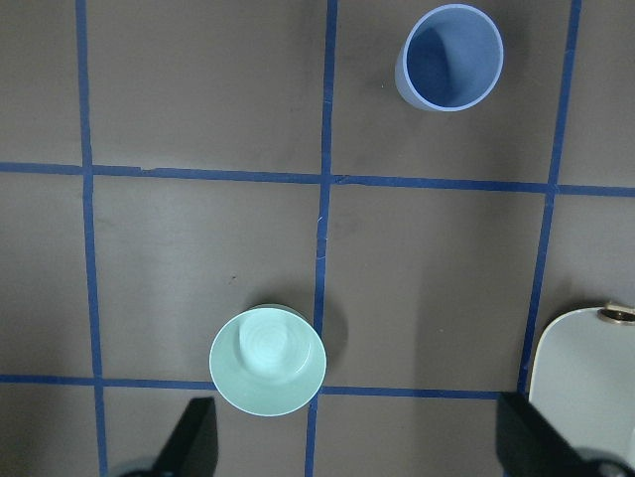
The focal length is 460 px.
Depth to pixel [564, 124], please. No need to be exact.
472 mm

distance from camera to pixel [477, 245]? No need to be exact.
498 mm

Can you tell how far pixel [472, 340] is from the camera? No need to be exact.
520 mm

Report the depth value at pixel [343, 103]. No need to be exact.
466 mm

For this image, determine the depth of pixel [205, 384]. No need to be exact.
529 mm

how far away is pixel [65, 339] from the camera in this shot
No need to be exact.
517 mm

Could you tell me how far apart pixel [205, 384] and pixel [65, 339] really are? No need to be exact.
164 mm

